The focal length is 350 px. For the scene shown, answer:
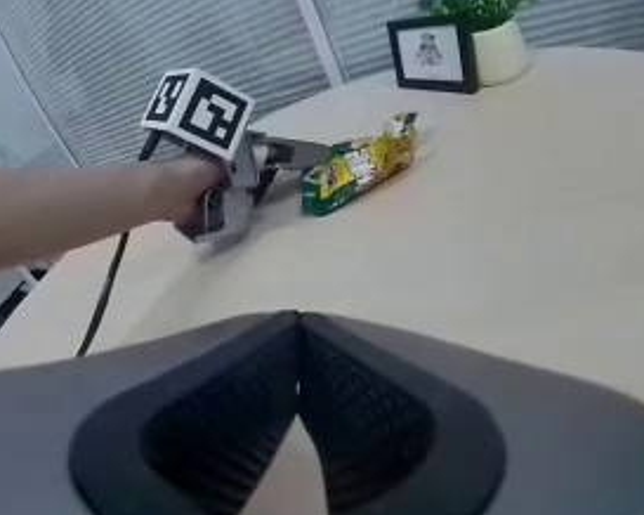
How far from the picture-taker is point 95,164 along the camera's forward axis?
1.051 meters

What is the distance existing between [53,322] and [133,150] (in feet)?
2.197

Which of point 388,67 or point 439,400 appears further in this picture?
point 388,67

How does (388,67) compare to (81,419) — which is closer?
(81,419)

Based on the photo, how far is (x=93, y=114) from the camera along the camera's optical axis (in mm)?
906

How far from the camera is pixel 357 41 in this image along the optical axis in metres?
0.600

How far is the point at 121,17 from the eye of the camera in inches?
26.20

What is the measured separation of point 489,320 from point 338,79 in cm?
57.5

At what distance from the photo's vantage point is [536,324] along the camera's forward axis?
0.240 metres

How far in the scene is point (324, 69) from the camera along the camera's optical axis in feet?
2.135

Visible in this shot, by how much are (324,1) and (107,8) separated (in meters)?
0.581

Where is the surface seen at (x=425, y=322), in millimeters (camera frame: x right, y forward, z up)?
(78, 278, -51)

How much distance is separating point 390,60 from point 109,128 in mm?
847

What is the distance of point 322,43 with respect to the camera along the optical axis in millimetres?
610

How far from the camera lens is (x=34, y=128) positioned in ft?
3.378

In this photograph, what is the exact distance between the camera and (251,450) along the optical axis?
93 millimetres

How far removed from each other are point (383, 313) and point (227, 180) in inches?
7.68

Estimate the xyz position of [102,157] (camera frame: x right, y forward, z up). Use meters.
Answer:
(-0.721, 1.017, 0.292)

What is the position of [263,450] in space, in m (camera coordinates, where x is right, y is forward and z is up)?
(-0.015, 0.099, -0.054)

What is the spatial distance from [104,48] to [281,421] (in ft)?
3.369
